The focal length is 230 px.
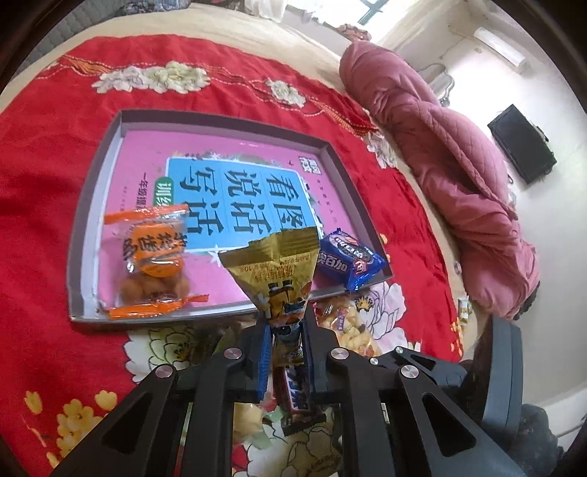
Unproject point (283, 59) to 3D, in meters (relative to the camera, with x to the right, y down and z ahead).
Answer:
(-0.017, -0.604, 0.523)

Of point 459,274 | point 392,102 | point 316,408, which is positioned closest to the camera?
point 316,408

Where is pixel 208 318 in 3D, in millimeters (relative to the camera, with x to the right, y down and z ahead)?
(-51, 43, 134)

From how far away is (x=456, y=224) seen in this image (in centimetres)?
51.4

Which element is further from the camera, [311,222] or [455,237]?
[455,237]

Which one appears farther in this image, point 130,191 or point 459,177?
point 459,177

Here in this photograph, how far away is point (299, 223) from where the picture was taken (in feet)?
0.814

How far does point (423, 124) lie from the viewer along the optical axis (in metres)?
0.535

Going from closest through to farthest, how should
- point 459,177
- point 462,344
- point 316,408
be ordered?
point 316,408 < point 462,344 < point 459,177

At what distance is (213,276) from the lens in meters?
0.174

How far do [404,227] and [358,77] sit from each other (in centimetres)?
57.2

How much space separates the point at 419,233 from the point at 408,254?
8.7 cm

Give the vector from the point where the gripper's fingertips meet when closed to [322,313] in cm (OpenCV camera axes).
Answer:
(3.0, 2.0, 6.3)

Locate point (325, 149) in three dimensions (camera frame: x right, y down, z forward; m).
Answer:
(0.058, -0.158, 0.323)

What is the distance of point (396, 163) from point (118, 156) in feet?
1.952

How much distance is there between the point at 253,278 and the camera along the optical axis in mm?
87

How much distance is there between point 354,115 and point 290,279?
0.513 meters

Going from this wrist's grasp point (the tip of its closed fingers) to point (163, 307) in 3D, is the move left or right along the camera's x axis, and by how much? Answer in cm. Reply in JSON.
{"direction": "left", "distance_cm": 7.8}

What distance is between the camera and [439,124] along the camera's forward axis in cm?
48.7

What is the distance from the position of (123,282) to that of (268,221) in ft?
0.490

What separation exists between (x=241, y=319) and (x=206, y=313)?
3.0 cm

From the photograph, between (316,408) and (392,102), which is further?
(392,102)

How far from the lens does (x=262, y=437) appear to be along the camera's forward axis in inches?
5.08

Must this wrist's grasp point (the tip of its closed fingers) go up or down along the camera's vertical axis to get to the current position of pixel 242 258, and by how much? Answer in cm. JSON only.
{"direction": "up", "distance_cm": 3.2}

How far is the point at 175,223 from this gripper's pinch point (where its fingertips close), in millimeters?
99

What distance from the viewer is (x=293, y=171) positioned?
28.6 centimetres

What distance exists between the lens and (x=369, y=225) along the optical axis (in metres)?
0.269
